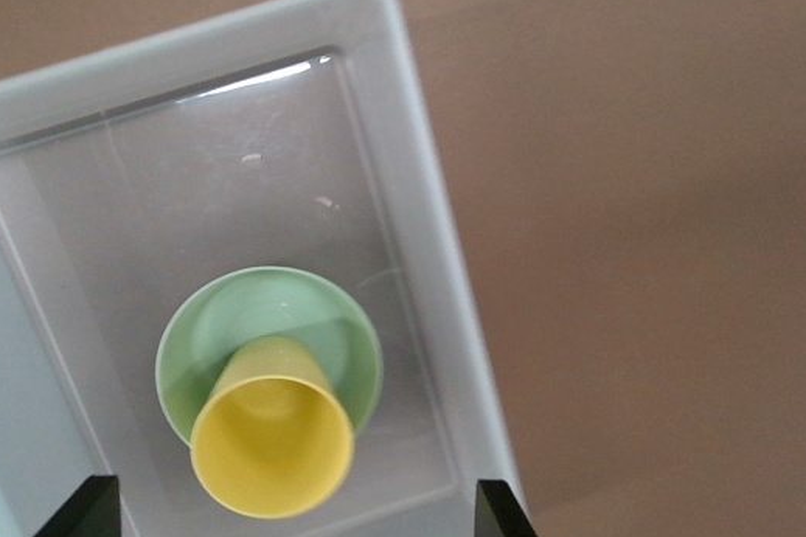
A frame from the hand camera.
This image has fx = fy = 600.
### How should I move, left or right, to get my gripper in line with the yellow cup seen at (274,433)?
left

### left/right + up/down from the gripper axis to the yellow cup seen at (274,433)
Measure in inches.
1.1 in left; 2.1 in down

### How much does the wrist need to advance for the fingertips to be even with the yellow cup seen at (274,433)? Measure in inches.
around 7.0 in

